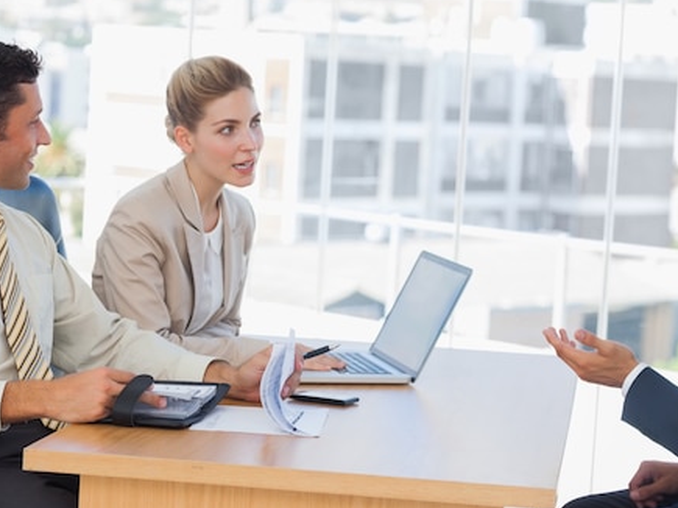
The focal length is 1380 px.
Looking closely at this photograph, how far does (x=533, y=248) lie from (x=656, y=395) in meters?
10.2

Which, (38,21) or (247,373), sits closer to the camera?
(247,373)

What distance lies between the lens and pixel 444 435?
2358 millimetres

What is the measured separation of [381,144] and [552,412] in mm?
7319

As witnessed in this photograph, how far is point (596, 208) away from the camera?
11.4m

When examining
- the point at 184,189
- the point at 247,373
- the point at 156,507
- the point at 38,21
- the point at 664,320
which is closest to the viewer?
the point at 156,507

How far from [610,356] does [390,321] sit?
776 millimetres

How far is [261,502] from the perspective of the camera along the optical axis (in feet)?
7.12

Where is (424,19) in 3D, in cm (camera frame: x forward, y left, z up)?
(754, -47, 128)

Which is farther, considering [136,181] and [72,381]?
[136,181]

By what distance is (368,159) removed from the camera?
9425 millimetres

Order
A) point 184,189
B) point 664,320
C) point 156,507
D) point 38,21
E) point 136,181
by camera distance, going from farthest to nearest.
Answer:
point 38,21 → point 664,320 → point 136,181 → point 184,189 → point 156,507

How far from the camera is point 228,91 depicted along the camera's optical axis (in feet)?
11.2

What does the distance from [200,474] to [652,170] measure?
7.83 meters

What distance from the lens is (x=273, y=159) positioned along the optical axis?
6623 millimetres

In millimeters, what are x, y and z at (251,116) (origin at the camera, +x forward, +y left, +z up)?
(3449, 218, 345)

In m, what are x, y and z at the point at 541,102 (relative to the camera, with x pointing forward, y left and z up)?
(10.99, -1.62, 1.21)

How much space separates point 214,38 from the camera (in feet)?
20.2

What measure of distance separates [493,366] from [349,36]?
576 centimetres

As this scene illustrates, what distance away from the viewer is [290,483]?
207 centimetres

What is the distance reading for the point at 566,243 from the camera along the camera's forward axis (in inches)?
227

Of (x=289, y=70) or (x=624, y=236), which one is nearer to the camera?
(x=289, y=70)

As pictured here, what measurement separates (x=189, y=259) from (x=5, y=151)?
690 millimetres
